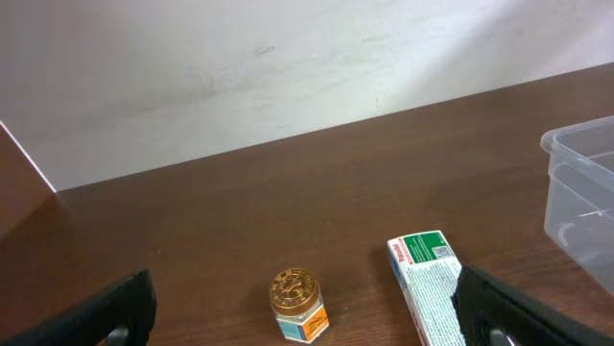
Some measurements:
Prompt: is the robot's gripper to the right of the box seen at (427, 267)?
A: No
B: Yes
Response: A

Prompt: Is the gold lid within the 7cm mark from the gripper's fingertips when measured in a straight line?
A: No
B: Yes
Response: A

Prompt: Does pushing the gripper 8cm ahead make its fingertips undershoot the box seen at (427, 267)?
A: No
B: Yes
Response: B

